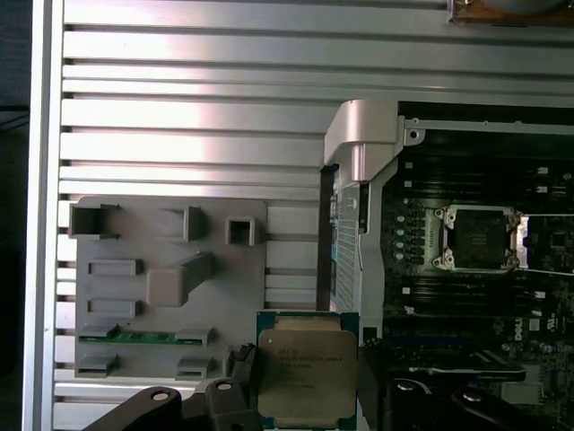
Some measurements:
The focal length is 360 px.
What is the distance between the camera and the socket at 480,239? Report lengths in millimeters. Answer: Estimated at 395 mm.
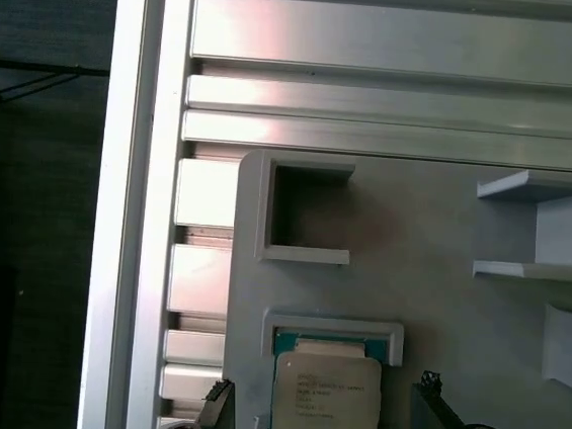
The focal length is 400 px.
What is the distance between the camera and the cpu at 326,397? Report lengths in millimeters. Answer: Estimated at 157 mm.
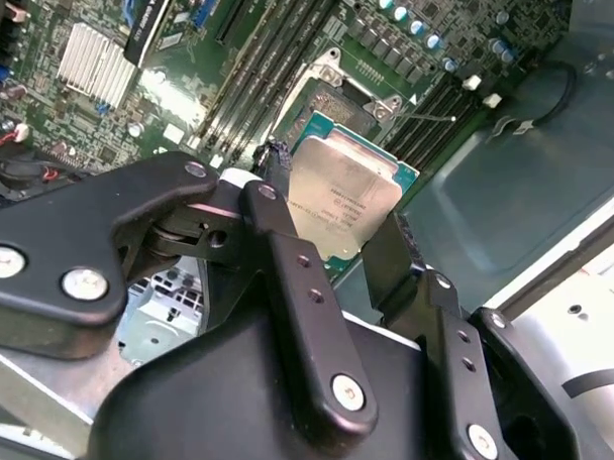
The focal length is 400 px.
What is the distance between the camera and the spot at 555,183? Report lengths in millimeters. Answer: Estimated at 209 mm.
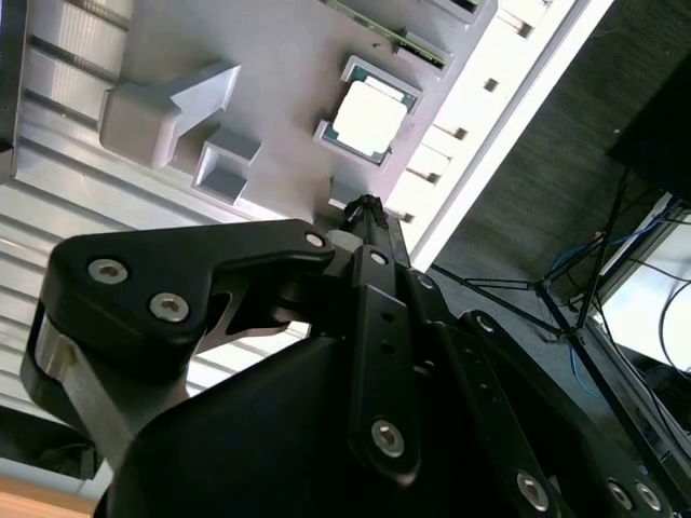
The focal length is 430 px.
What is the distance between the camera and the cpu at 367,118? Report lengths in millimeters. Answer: Estimated at 300 mm.
